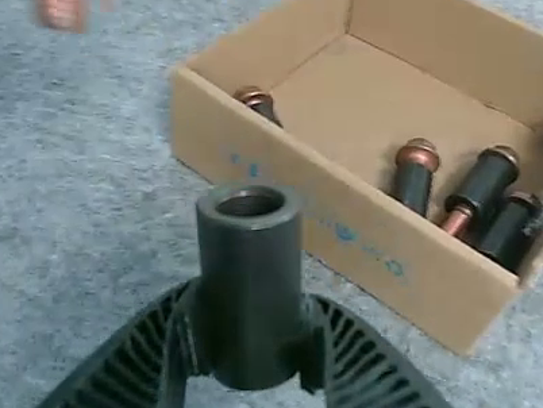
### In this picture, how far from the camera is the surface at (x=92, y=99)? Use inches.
12.1

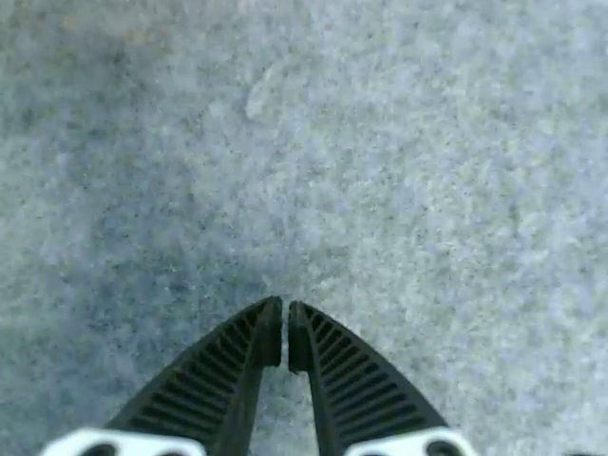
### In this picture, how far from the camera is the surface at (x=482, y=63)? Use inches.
5.7

